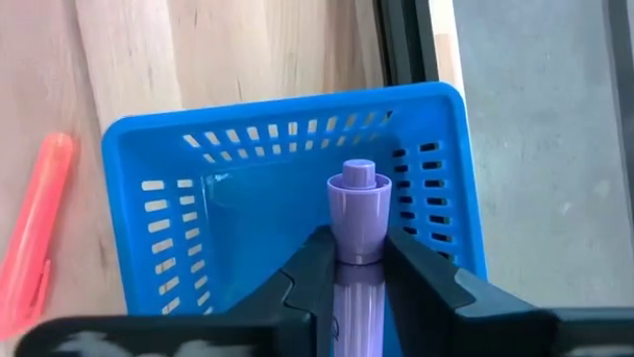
Question: Up or down in my own frame, to aim at the orange marker near (26, 265)?
Answer: down

Question: Up or down in my own frame, to aim at the purple marker near (360, 188)?
Answer: up

Question: Is the orange marker near (26, 265) beyond where the jaws end up after a 3.9 centimeters advance along their pointing direction? True or false?
Answer: False

Question: Relative to where the hand is now, is the orange marker near (26, 265) left or right?
Answer: left

Question: Which way, and how far, should the hand shift sideways to be centered on the purple marker near (360, 188) in centimetres? Positive means right.
Answer: -0.3

